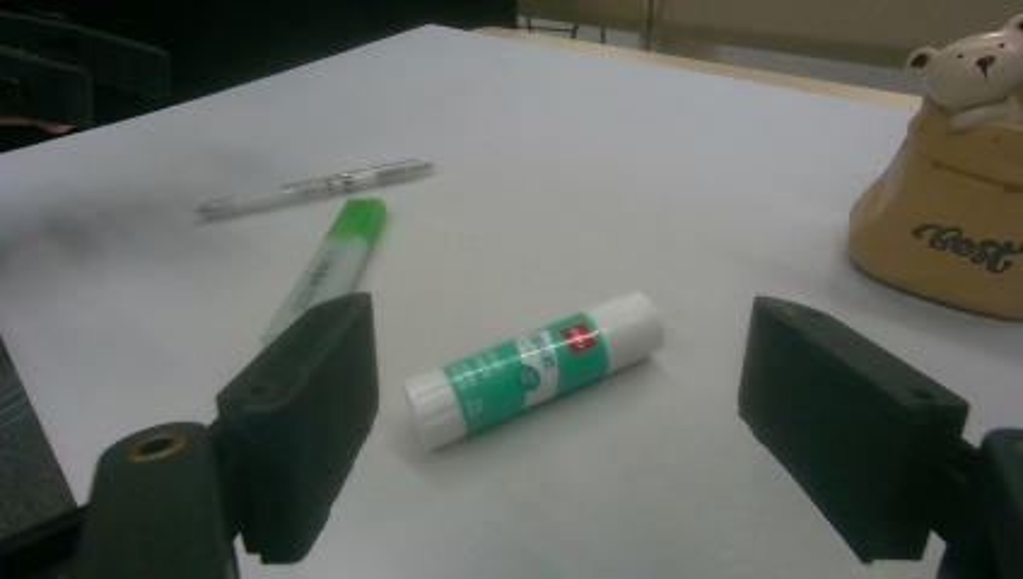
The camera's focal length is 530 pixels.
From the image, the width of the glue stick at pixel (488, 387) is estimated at 2.4 centimetres.
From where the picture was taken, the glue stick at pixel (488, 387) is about 17.8 centimetres away.
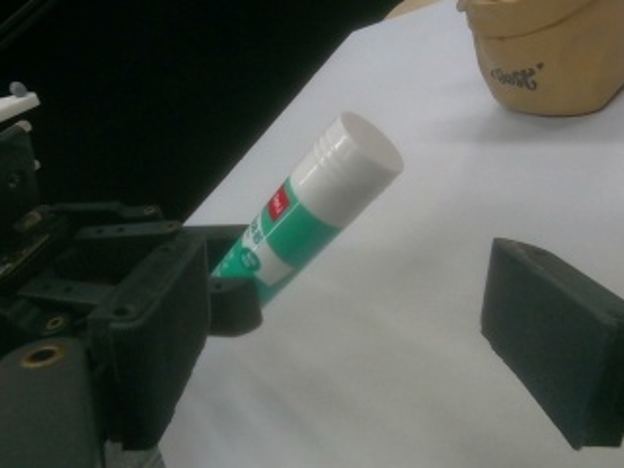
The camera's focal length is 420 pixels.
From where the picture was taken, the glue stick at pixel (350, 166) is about 12.2 centimetres away.
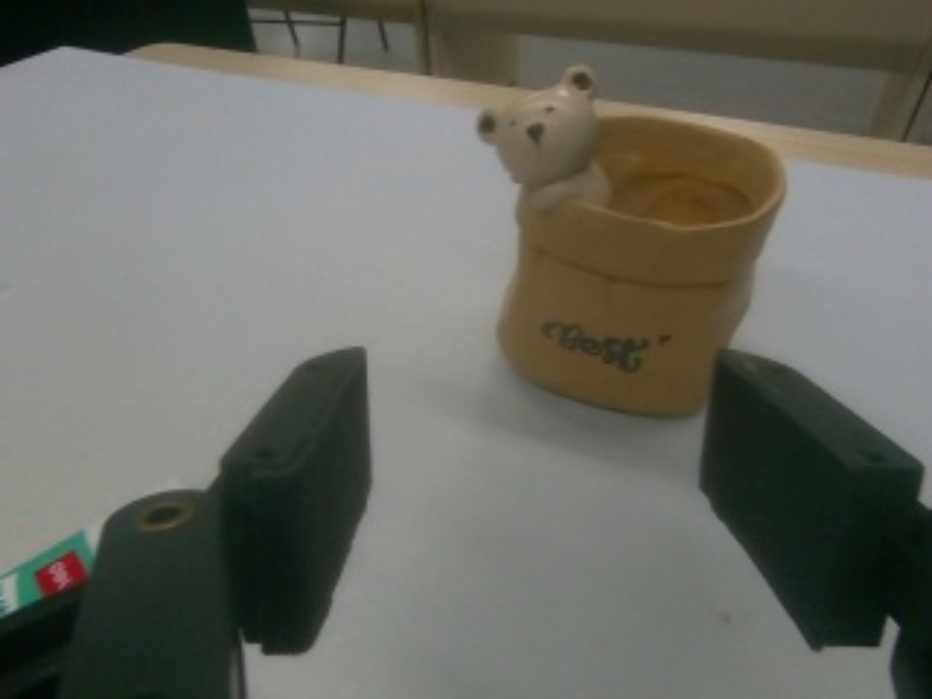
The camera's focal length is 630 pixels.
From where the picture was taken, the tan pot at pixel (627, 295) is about 18.1 centimetres away.
